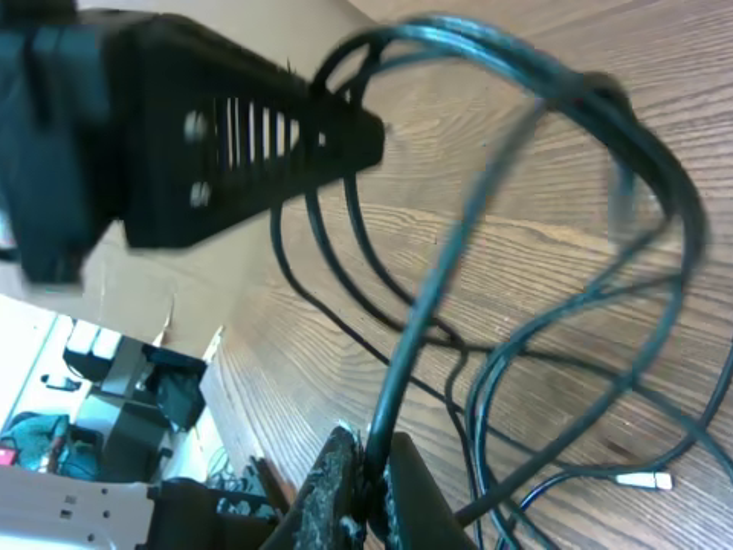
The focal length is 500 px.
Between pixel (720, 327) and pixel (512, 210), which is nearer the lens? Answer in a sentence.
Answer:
Depth-wise, of pixel (512, 210) and pixel (720, 327), the nearer is pixel (720, 327).
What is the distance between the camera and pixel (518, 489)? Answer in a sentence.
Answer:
The picture puts pixel (518, 489) at a depth of 32.2 centimeters.
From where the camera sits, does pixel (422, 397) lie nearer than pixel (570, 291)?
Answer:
No
